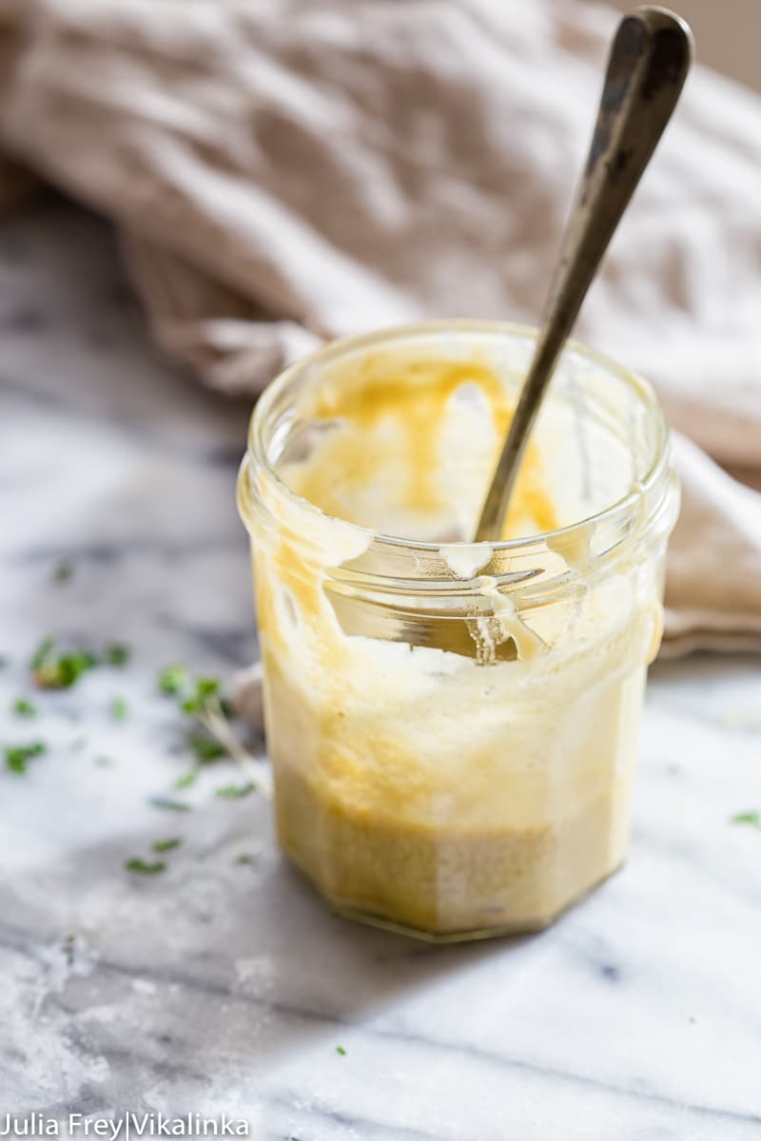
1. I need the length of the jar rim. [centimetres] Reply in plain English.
Judging from the image, the jar rim is about 7 cm long.
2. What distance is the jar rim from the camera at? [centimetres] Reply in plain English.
The distance from the camera to the jar rim is 41 cm.
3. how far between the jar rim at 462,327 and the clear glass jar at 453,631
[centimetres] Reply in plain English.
distance from the jar rim at 462,327 to the clear glass jar at 453,631 is roughly 7 cm
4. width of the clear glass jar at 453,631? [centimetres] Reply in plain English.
The clear glass jar at 453,631 is approximately 7 cm in width.
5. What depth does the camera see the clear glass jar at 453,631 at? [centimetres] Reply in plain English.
In this image, the depth of the clear glass jar at 453,631 is roughly 36 cm.
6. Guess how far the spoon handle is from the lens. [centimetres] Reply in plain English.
From the lens, the spoon handle is about 36 cm away.
